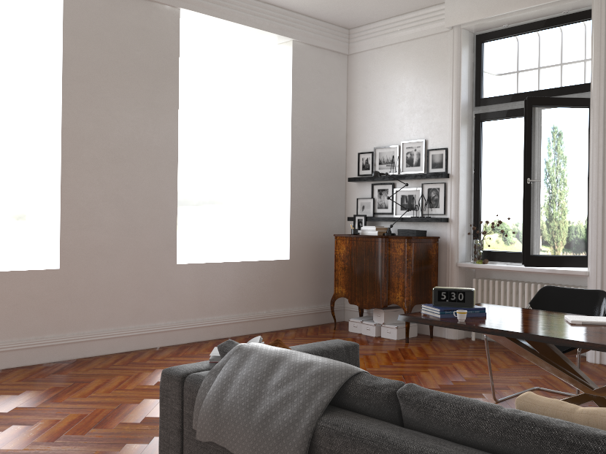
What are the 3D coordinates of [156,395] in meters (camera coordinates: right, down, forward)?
(-1.13, 1.30, 5.04)

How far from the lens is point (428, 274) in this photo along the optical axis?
752cm

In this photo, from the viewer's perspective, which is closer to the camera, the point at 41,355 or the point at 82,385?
the point at 82,385

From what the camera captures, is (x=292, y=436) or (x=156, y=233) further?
(x=156, y=233)

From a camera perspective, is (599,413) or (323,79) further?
(323,79)

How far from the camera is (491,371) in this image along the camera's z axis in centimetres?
487

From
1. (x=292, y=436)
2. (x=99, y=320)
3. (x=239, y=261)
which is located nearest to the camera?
(x=292, y=436)

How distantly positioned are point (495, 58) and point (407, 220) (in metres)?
2.16

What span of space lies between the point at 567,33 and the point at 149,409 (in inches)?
222

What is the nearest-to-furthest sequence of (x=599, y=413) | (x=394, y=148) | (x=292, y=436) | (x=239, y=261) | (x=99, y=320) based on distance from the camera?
(x=599, y=413) → (x=292, y=436) → (x=99, y=320) → (x=239, y=261) → (x=394, y=148)

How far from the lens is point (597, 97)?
6316mm

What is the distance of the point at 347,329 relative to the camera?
8191 mm

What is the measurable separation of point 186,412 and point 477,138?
18.6ft

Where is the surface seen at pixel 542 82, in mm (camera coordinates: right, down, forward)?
(2652, -1602, 7070)

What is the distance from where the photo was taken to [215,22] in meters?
7.51

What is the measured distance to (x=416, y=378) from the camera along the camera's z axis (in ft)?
18.6

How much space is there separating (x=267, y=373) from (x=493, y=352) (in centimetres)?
467

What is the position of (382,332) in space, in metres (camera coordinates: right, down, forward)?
(0.94, 1.25, 7.65)

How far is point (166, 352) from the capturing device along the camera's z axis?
665 cm

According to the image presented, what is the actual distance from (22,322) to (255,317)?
2.70 m

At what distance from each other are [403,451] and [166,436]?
1.44 metres

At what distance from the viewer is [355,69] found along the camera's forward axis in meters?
8.75

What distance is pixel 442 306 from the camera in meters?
4.28
